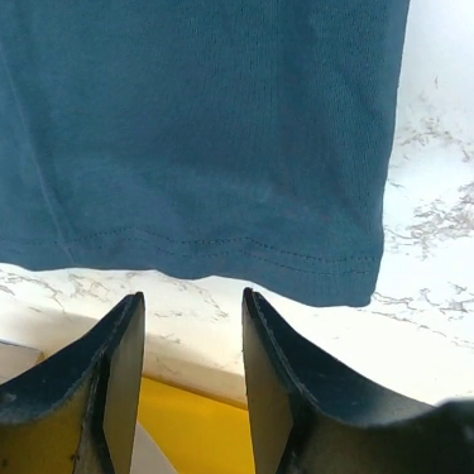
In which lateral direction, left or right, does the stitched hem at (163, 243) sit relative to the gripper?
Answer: Easy: left.
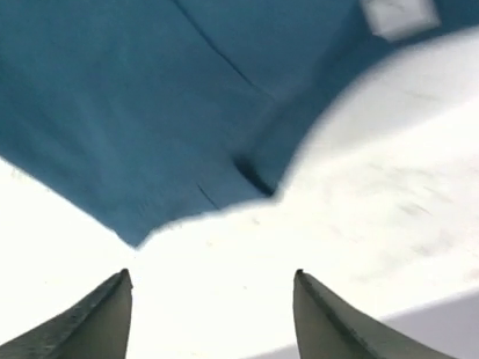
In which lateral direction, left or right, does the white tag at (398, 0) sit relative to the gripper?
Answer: Easy: right.
